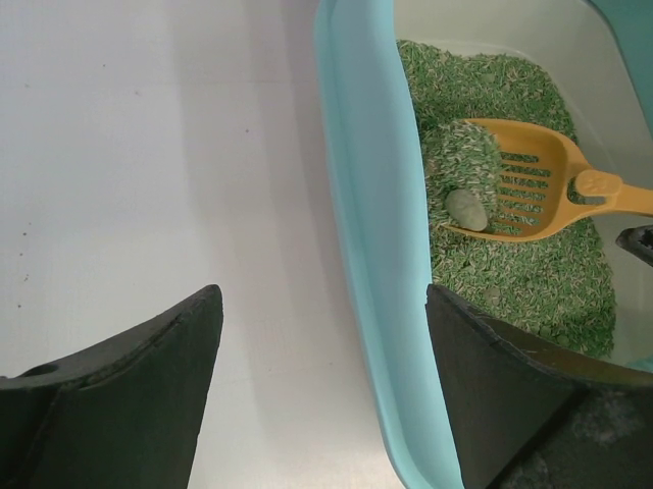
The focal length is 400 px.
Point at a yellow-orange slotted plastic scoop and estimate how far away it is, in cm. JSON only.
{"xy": [534, 199], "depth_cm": 32.1}
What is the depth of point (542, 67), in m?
0.467
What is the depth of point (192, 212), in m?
0.366
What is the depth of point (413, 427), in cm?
26.0
